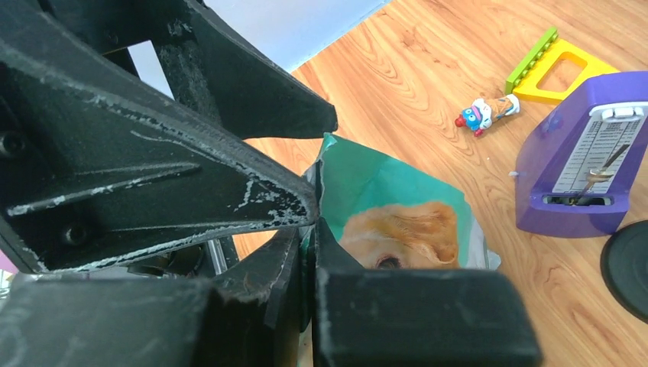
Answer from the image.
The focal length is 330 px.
<question>If the hand keeps moving straight where it points, how far until the fingertips are level with the purple metronome at 584,149?</question>
<answer>4.2 inches.</answer>
<question>Tell me the sideways distance I'd have to cover to line up with the purple metronome at 584,149.</question>
<answer>8.6 inches right.</answer>
